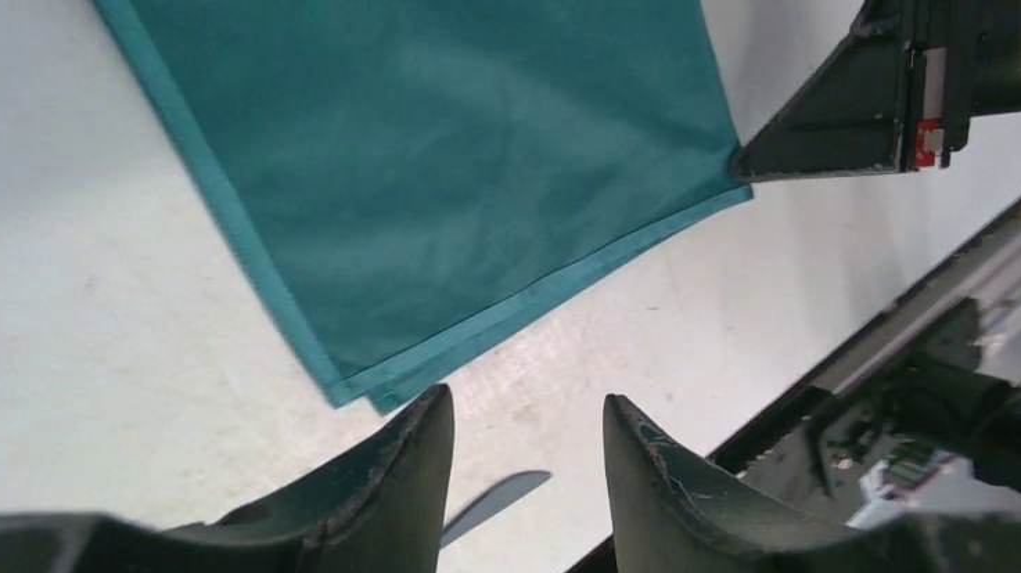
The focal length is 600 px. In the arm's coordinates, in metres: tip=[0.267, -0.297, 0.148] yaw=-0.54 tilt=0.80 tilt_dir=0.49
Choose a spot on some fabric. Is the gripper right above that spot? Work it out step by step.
Fabric: at (448, 151)
Where the gripper would land: (386, 316)
Gap right in the picture ~ 0.030 m
Gap up in the picture ~ 0.072 m
Picture right, in the arm's axes = (cos(yaw), sin(yaw)) = (cos(-0.54), sin(-0.54)) = (0.858, -0.514)
Picture up, in the arm's axes = (-sin(yaw), cos(yaw)) = (0.514, 0.858)
Move = gap right * picture right + gap up * picture up = 0.030 * (0.858, -0.514) + 0.072 * (0.514, 0.858) = (0.063, 0.046) m
Target = tip + move = (0.267, -0.297) + (0.063, 0.046) = (0.330, -0.251) m
Length of the move = sqrt(0.063**2 + 0.046**2) = 0.078 m
Lined up (within 0.02 m)? 0.078 >= 0.02, so no
